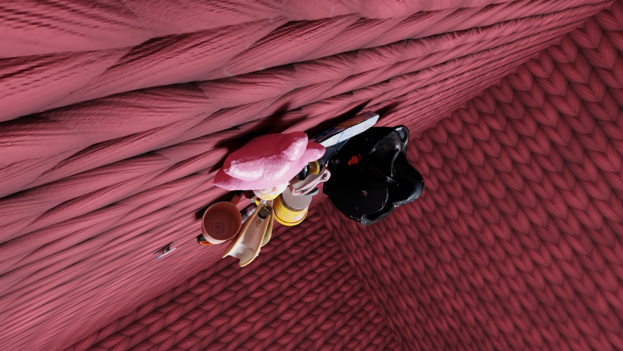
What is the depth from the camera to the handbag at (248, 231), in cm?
100.8
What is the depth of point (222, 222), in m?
0.945
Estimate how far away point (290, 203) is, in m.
1.307
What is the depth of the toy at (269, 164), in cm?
66.0
